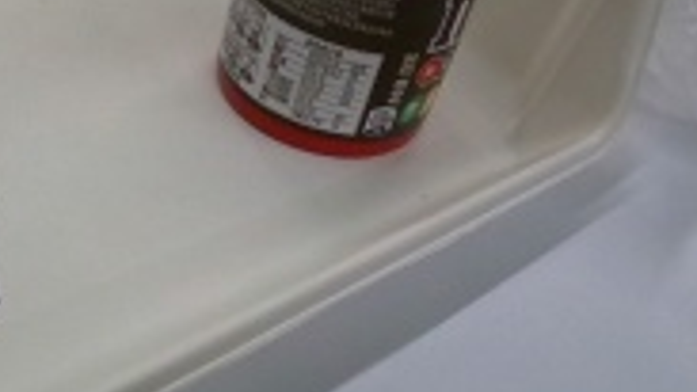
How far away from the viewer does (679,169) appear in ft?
0.891

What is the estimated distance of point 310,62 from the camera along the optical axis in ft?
0.695

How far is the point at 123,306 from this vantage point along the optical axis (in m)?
0.175

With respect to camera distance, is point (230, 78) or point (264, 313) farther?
point (230, 78)

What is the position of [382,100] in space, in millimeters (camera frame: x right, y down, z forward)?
(9, -26, 220)

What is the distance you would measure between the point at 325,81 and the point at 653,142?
0.125 meters

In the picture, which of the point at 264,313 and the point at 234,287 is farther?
the point at 234,287

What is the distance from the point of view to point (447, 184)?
23.4 cm

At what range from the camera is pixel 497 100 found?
0.886ft

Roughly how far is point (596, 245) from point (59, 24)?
0.168 m

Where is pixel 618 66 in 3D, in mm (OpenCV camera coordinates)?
(72, -35, 225)

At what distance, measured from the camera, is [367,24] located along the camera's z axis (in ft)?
0.667

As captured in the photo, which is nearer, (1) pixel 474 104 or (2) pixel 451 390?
(2) pixel 451 390

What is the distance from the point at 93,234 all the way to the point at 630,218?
152 millimetres

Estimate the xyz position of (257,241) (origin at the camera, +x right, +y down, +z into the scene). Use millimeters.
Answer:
(-22, 11, 199)

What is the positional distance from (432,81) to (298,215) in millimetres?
53

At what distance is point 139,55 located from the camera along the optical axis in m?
0.239

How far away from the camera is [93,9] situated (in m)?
0.250

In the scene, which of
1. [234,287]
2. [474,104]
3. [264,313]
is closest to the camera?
[264,313]

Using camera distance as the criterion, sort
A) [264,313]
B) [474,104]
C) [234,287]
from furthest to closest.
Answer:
[474,104] > [234,287] > [264,313]

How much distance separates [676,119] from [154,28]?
181 millimetres

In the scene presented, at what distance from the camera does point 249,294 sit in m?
0.188
